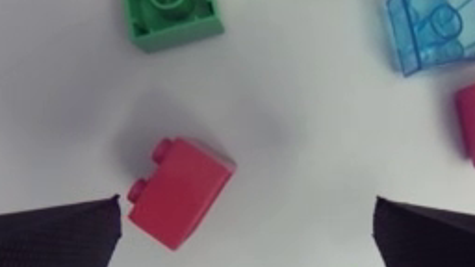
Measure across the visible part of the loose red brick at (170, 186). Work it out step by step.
Real span ≈ 2.2 cm
Edges: (149, 172), (208, 211)
Apparent span = √((208 - 149)² + (211 - 172)²) = 71 px
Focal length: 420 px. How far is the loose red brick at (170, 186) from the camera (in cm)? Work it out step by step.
Distance from the camera = focal length × real span / apparent span = 420 × 2.2 / 71 = 13.0 cm
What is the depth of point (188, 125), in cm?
15.9
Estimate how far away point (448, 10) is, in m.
0.137
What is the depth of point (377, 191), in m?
0.152
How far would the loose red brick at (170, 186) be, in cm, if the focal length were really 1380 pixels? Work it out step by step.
Distance from the camera = focal length × real span / apparent span = 1380 × 2.2 / 71 = 42.8 cm
